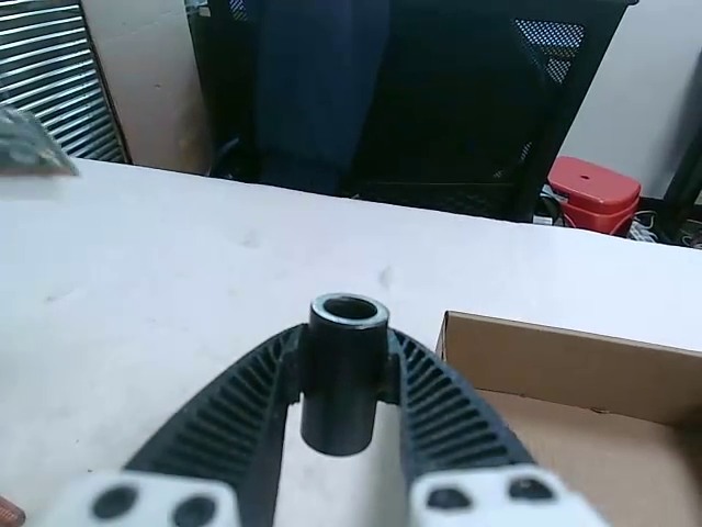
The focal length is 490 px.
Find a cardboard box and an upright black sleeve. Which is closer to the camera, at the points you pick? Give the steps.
Cardboard box: pixel (570, 363), depth ≈ 27.0 cm
Upright black sleeve: pixel (344, 379), depth ≈ 11.9 cm
Compare the depths: 11.9 < 27.0
Closer to the camera: upright black sleeve
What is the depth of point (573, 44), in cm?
59.4
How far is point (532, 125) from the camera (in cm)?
70.9
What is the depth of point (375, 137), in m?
0.710
